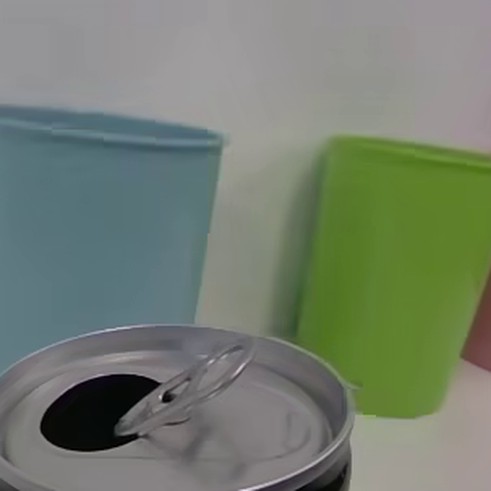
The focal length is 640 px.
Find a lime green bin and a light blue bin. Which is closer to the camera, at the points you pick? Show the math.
Lime green bin: at (399, 263), depth ≈ 51.3 cm
Light blue bin: at (55, 224), depth ≈ 34.4 cm
Compare the depths: 34.4 < 51.3
Closer to the camera: light blue bin
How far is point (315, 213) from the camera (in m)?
0.611
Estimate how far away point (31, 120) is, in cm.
44.5
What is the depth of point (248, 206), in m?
0.575
